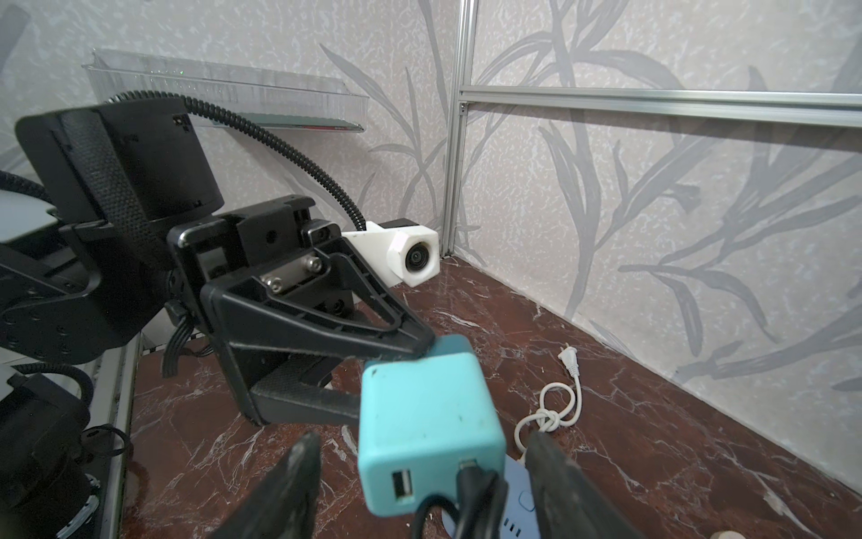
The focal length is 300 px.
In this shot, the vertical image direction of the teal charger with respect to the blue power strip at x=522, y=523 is up.
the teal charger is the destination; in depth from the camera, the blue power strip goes closer
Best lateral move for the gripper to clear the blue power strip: left.
